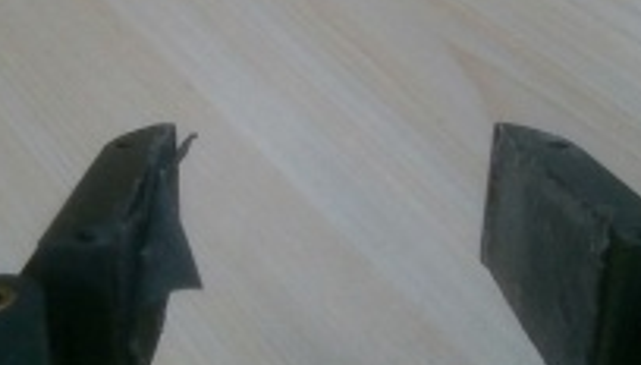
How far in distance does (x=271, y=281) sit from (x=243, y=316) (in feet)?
0.038

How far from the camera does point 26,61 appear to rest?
0.223 meters

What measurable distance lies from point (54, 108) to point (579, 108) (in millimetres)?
161

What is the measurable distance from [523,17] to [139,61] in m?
0.125

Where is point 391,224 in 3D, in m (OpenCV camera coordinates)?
(0.019, 0.011, 0.189)

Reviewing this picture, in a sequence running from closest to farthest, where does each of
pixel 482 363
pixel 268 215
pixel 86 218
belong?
1. pixel 86 218
2. pixel 482 363
3. pixel 268 215

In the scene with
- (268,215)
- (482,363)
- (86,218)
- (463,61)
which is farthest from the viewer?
(463,61)

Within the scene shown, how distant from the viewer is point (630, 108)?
0.203 meters

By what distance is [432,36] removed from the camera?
219mm

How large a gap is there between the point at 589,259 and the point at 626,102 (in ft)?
0.465

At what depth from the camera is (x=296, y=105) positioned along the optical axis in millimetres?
209

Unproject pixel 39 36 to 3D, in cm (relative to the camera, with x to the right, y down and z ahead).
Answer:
(-9.8, -5.1, 22.8)

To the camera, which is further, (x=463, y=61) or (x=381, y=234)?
(x=463, y=61)

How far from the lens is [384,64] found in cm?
21.4

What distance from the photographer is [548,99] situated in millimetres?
206

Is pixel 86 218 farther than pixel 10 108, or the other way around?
pixel 10 108

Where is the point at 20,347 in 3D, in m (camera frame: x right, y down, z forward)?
(-0.027, 0.015, 0.060)

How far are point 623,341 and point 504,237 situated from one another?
0.095ft

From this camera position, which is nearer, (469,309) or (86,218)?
(86,218)

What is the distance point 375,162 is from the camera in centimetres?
19.8

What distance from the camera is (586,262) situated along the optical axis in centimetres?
8.0

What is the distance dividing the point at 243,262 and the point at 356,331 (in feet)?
0.115

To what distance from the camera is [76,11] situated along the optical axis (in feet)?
0.764
